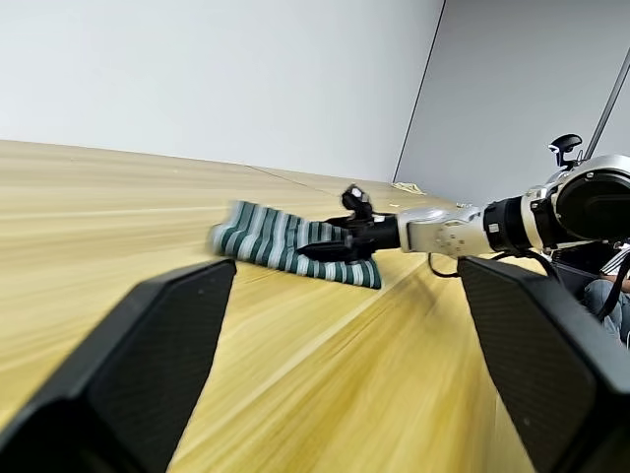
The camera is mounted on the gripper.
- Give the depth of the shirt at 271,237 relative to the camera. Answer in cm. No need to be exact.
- 38 cm from the camera.
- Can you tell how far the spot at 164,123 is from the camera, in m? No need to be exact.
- 0.70 m, roughly.
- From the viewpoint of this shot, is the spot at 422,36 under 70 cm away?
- Nope
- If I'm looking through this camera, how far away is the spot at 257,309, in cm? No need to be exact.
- 26 cm, roughly.
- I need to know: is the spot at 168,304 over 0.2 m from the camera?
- Nope
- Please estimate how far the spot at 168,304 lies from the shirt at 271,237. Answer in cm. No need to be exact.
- It comes to 32 cm.
